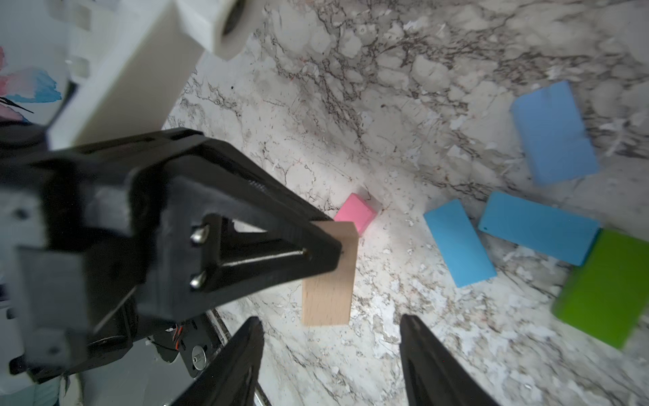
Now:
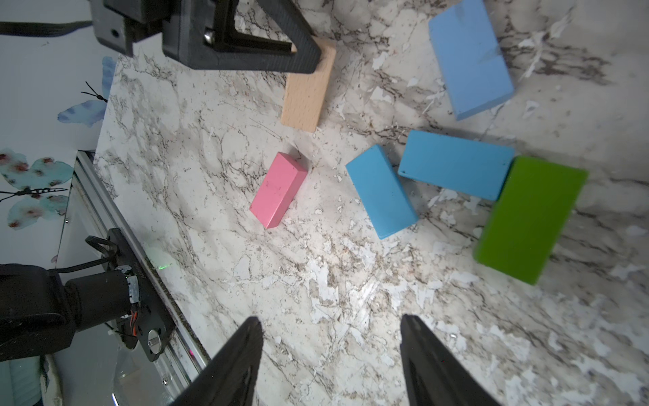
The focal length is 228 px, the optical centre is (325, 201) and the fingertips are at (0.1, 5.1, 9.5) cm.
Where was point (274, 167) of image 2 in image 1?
[346, 207]
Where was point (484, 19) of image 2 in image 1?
[571, 103]
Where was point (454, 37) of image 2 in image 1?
[540, 116]
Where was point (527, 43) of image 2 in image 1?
[608, 127]
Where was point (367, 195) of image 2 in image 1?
[445, 244]
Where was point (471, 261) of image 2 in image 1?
[548, 316]
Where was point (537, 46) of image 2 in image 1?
[619, 130]
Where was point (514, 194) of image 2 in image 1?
[600, 263]
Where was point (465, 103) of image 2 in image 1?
[551, 175]
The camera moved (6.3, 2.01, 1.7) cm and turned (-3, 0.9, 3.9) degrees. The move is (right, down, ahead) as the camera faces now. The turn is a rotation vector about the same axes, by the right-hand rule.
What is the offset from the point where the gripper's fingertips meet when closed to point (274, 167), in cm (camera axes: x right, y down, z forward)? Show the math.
Match in image 1: (346, 207)
Lens distortion: small
Corrected for the turn = (346, 207) rotated by (3, -0.9, -3.9) degrees = (342, 194)
Shift in x = 342 − 274 = 68 px
Pixels from centre = 342 − 325 = 17 px
Depth = (focal length × move right − pixels from centre × move ahead) ÷ shift = (228 × 6.3 − 17 × 1.7) ÷ 68 = (1436.4 − 28.9) ÷ 68 = 1407.5 ÷ 68 = 20.7 cm
Right of the camera ≈ -4.7 cm
Down from the camera ≈ -2.8 cm
Offset = (right, down, depth) − fingertips = (-4.7, -2.8, 20.7) − (0.1, 5.1, 9.5) = (-4.8, -7.9, 11.2) cm
If I closed now, would that point be between the fingertips? no
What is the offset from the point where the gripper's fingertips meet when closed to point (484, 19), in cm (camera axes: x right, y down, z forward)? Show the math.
Match in image 1: (571, 103)
Lens distortion: small
Corrected for the turn = (571, 103) rotated by (3, -0.9, -3.9) degrees = (562, 74)
Shift in x = 562 − 484 = 78 px
Pixels from centre = 562 − 325 = 237 px
Depth = (focal length × move right − pixels from centre × move ahead) ÷ shift = (228 × 6.3 − 237 × 1.7) ÷ 78 = (1436.4 − 402.9) ÷ 78 = 1033.5 ÷ 78 = 13.2 cm
Right of the camera ≈ 9.2 cm
Down from the camera ≈ -9.9 cm
Offset = (right, down, depth) − fingertips = (9.2, -9.9, 13.2) − (0.1, 5.1, 9.5) = (9.1, -15.0, 3.7) cm
If I closed now, would that point be between the fingertips? no
